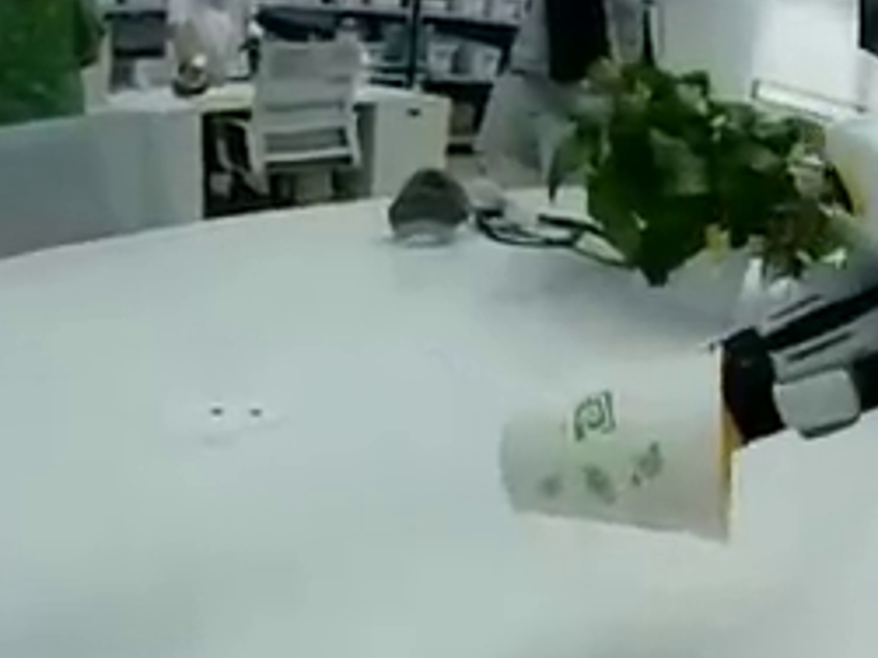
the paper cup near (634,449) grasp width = 5.4 centimetres
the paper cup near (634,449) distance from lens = 26.0 centimetres
